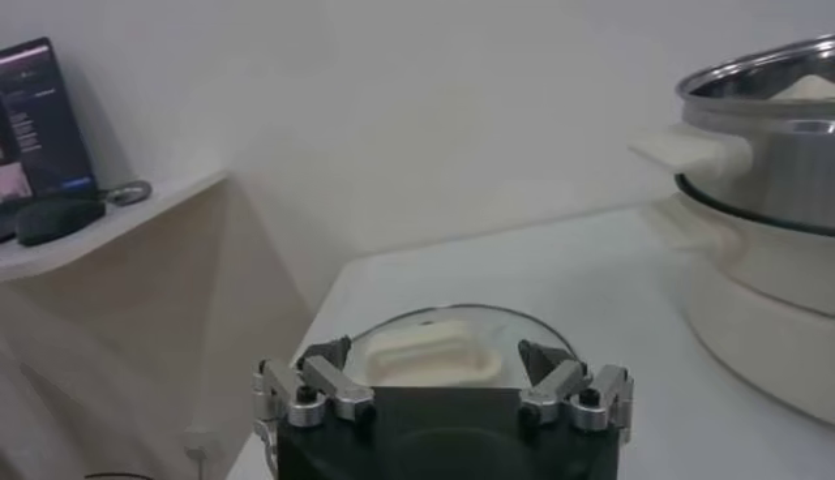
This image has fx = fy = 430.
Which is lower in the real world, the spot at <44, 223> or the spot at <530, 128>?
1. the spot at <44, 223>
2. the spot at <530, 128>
2
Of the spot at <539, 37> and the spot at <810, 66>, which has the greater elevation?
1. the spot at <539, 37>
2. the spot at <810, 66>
1
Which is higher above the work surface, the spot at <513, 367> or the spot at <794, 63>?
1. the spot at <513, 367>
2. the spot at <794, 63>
2
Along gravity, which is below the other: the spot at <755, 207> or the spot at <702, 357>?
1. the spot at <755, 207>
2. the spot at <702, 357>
2
